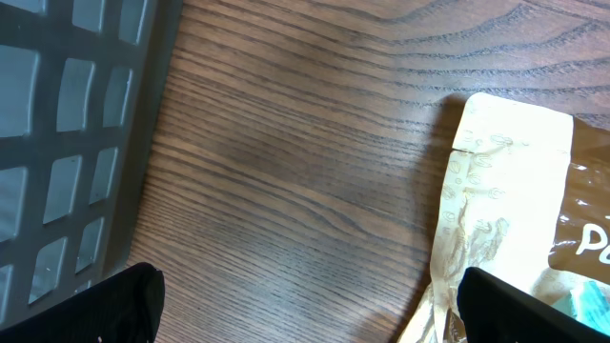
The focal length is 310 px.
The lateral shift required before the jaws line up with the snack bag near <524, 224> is 8.7 centimeters right.
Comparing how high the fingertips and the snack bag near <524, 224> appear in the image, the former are lower.
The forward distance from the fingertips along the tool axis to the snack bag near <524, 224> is 3.0 centimeters.
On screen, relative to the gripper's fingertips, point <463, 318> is lower.
